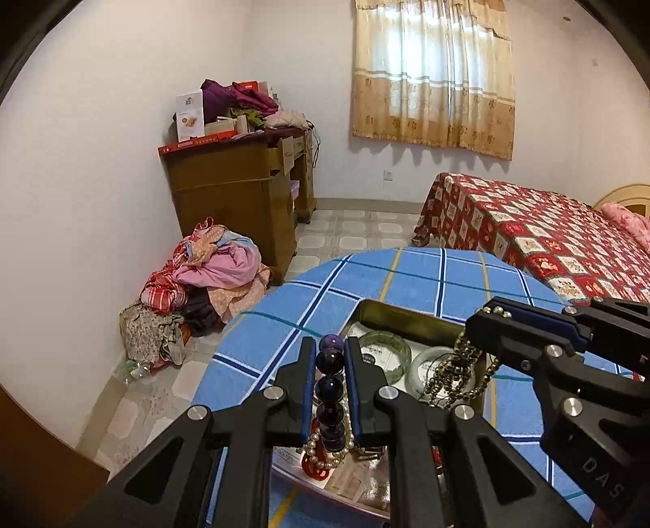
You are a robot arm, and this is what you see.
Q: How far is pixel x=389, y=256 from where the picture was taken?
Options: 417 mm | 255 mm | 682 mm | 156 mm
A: 417 mm
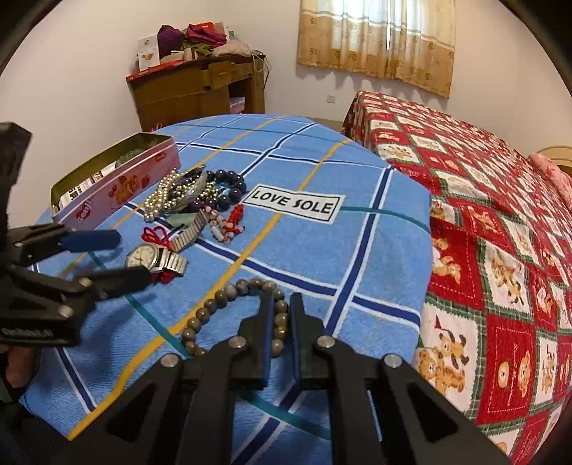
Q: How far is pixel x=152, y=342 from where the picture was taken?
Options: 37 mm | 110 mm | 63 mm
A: 110 mm
